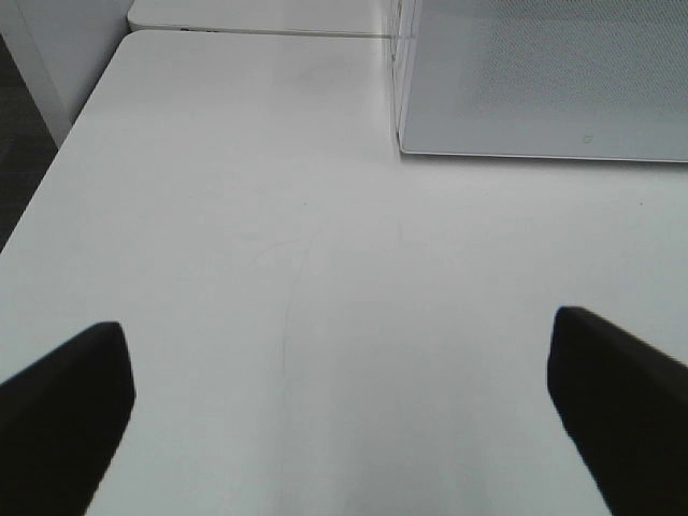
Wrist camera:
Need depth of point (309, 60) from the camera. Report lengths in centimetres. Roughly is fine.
63cm.
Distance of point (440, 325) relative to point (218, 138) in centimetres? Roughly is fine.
29cm.
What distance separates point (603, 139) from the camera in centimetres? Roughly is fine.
49cm.
